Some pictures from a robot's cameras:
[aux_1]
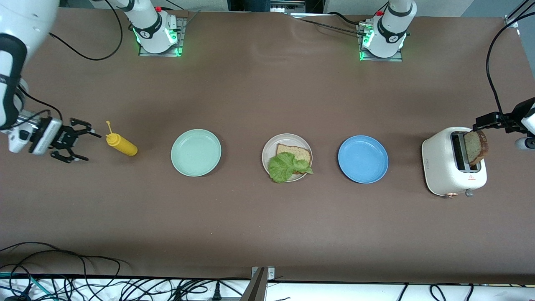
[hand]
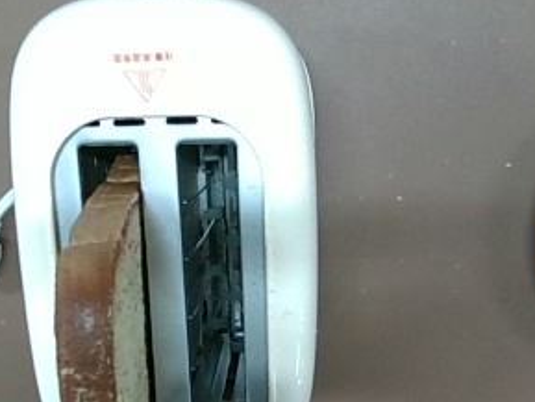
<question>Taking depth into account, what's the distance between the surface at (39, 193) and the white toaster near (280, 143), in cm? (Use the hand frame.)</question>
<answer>10.4 centimetres</answer>
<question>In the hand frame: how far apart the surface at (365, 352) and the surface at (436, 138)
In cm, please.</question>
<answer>15.1 centimetres</answer>
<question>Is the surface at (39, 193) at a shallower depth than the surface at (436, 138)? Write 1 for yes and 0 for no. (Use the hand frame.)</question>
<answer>1</answer>
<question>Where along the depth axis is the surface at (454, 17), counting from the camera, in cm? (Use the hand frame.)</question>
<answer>44.9 centimetres</answer>
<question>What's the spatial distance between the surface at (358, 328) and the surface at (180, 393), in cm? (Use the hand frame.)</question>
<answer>18.6 centimetres</answer>
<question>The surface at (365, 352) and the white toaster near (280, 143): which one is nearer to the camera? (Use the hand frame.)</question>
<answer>the white toaster near (280, 143)</answer>
